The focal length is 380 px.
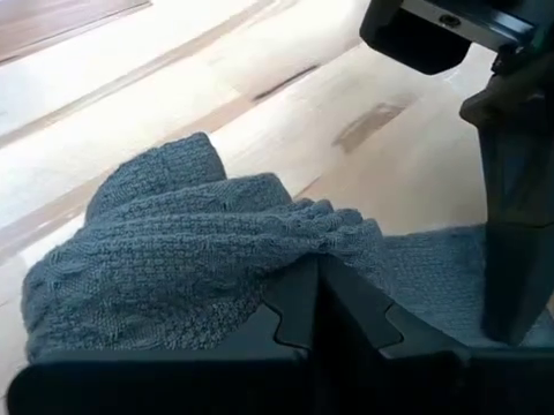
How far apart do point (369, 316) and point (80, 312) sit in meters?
0.075

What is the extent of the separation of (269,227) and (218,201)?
0.018 metres

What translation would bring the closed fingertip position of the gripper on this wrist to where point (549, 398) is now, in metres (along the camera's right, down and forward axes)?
(0.014, -0.001, -0.074)

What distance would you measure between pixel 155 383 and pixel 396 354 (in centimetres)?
3.5

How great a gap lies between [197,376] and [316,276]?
0.185 ft

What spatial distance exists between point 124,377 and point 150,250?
0.069m

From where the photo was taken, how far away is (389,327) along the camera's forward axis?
0.209ft

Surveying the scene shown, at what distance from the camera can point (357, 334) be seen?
66 mm

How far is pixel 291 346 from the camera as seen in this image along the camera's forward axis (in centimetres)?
5.8

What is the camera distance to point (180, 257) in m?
0.102

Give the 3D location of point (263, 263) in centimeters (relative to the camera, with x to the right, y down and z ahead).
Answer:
(-0.4, 1.6, 10.6)

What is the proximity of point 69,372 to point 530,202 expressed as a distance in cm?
15.1

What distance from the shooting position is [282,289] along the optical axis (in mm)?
79

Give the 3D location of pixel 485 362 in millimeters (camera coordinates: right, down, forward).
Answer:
(19, 14, 34)

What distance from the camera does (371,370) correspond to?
2.37 inches

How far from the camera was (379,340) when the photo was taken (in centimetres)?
6.0

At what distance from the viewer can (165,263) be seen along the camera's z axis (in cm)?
10.1

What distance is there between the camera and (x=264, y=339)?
6.0cm

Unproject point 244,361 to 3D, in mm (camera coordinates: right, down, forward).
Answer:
(-3, 14, 34)
